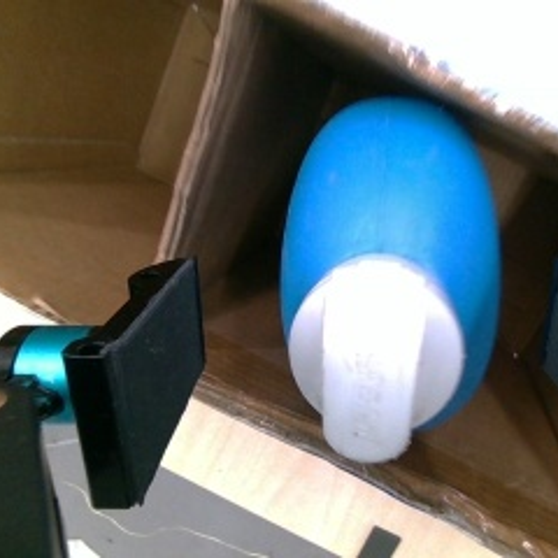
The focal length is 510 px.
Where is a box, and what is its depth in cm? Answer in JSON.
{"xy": [75, 142], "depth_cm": 23.7}
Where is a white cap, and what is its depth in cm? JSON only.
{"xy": [375, 338], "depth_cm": 9.3}
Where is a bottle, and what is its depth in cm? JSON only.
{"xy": [389, 287], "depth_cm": 9.3}
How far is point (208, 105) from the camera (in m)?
0.115
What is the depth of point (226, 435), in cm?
35.2
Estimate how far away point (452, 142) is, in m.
0.130
